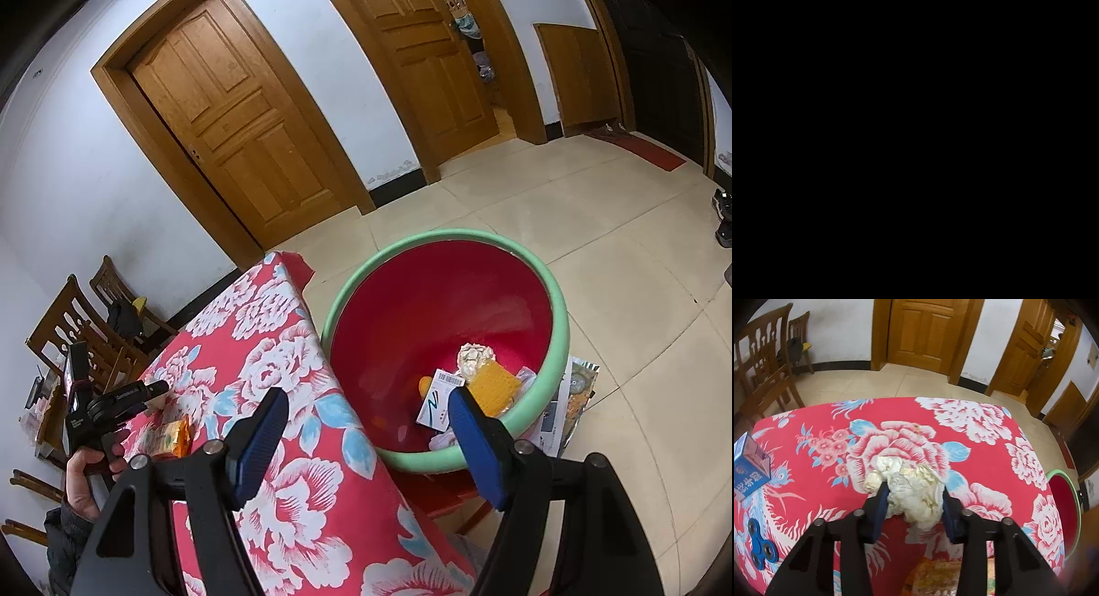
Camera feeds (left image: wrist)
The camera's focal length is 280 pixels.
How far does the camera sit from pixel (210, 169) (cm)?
Roughly 149 cm.
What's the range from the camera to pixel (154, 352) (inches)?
Approximately 78 in.
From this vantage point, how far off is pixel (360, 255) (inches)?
Looks like 55 in.
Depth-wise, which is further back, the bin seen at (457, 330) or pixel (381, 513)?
The bin seen at (457, 330), it's more distant.
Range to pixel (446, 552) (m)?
Around 0.14 m.
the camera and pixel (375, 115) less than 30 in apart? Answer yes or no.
no
